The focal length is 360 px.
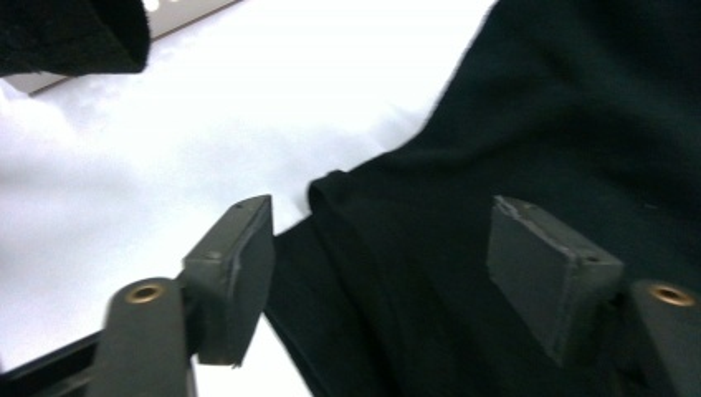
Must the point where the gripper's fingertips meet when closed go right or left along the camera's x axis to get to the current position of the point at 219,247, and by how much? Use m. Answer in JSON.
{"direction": "left", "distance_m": 0.036}

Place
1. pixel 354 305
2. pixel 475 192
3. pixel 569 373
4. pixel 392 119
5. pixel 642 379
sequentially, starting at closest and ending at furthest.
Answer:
pixel 642 379, pixel 569 373, pixel 354 305, pixel 475 192, pixel 392 119

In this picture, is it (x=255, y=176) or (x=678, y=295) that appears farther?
(x=255, y=176)

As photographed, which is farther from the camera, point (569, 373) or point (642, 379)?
point (569, 373)

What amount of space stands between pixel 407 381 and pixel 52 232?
0.565ft

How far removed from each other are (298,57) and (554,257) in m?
0.188

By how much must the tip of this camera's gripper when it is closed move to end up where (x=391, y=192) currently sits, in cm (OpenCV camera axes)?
(1.0, -0.9, 5.5)

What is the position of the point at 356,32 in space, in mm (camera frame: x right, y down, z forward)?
(4, -104, 225)

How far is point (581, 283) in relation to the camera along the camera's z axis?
0.066 metres

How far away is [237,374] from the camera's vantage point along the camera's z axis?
13.4cm

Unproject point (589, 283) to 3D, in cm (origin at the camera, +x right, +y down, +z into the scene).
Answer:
(4.4, 1.6, 6.6)

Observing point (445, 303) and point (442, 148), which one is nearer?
point (445, 303)

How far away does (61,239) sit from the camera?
0.165 metres

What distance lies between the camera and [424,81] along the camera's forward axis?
20.1 centimetres

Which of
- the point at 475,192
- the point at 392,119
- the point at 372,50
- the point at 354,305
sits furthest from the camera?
the point at 372,50

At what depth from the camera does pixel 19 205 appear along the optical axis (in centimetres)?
17.5

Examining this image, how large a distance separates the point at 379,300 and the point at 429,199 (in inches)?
2.05

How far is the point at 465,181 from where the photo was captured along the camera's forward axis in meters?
0.166

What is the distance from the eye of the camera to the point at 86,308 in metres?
0.149

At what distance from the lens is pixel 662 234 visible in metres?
0.147

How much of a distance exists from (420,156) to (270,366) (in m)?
0.111

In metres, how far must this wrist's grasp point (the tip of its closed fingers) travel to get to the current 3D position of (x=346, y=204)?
0.053

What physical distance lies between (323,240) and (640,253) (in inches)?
5.04

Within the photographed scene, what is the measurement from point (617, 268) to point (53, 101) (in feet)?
0.895

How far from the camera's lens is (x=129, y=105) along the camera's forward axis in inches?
8.05

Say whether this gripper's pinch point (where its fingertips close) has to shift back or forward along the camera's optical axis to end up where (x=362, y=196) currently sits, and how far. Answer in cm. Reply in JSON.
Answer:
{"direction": "forward", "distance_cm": 5.5}

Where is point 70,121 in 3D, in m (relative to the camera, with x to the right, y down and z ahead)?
(-0.157, -0.043, 0.201)
